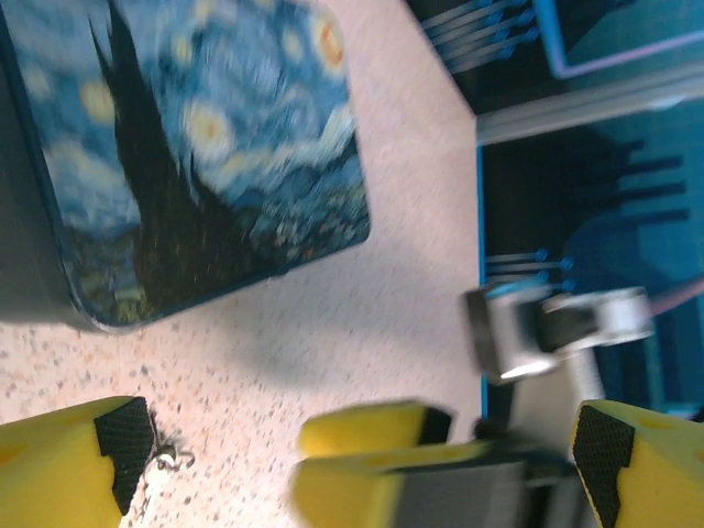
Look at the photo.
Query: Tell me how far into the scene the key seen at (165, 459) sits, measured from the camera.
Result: 21.3 centimeters
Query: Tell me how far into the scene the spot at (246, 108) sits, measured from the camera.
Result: 17.7 centimeters
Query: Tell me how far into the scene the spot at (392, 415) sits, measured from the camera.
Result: 20.9 centimeters
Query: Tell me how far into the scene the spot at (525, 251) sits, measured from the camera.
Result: 75.1 centimeters
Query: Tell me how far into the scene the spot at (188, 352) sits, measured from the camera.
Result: 23.0 centimeters
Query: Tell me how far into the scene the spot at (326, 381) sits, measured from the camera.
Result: 33.2 centimeters
